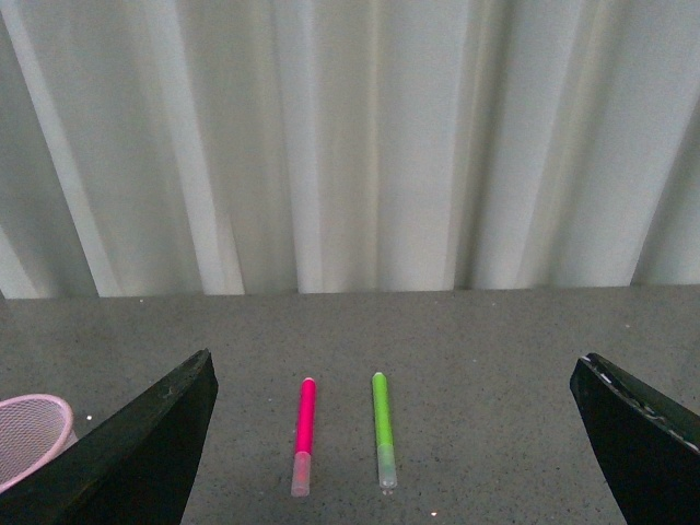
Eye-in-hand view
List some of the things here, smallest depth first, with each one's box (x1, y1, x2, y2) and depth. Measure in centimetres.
pink mesh basket: [0, 395, 78, 493], 34.3 cm
green marker: [372, 372, 397, 489], 38.3 cm
pink marker: [291, 377, 316, 497], 47.0 cm
white curtain: [0, 0, 700, 298], 58.7 cm

